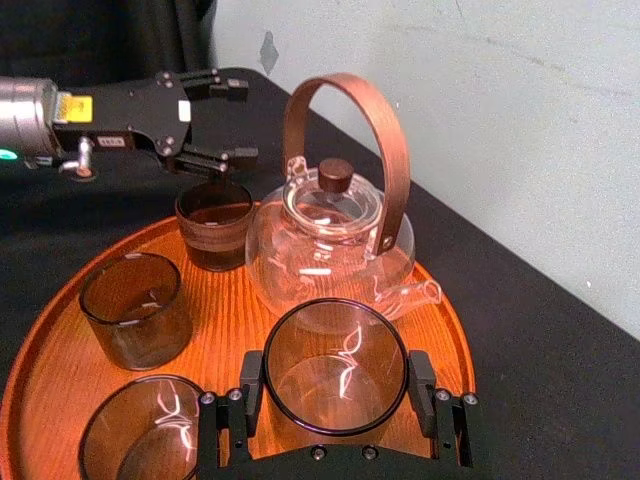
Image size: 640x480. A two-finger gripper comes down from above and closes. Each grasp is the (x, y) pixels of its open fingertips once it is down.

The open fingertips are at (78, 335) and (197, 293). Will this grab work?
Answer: Yes

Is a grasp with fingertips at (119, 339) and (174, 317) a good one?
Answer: No

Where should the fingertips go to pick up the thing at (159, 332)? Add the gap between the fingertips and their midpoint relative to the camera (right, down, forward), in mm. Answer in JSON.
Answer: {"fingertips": [[76, 336], [198, 290]], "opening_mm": 88, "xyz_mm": [-135, 49, 292]}

